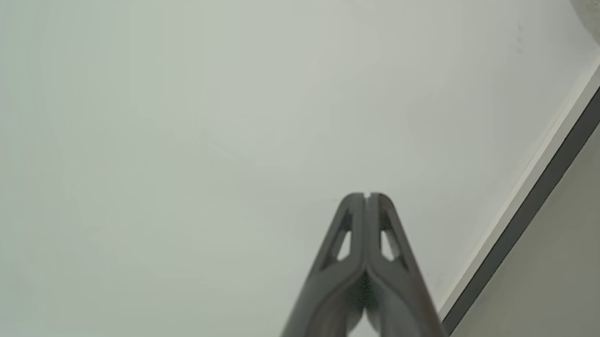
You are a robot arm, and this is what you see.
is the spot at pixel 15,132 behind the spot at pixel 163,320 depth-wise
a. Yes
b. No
b

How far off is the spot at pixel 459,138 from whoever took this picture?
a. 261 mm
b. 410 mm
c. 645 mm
c

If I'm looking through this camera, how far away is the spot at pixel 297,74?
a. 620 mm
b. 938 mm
a

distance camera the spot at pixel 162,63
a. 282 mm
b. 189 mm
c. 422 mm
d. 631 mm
d

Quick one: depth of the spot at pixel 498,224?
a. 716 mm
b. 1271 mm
a

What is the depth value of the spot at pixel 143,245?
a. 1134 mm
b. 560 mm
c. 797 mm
c

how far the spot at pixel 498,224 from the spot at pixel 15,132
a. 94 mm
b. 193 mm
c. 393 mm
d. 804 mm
d

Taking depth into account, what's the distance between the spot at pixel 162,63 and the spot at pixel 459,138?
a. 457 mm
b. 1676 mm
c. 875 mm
a

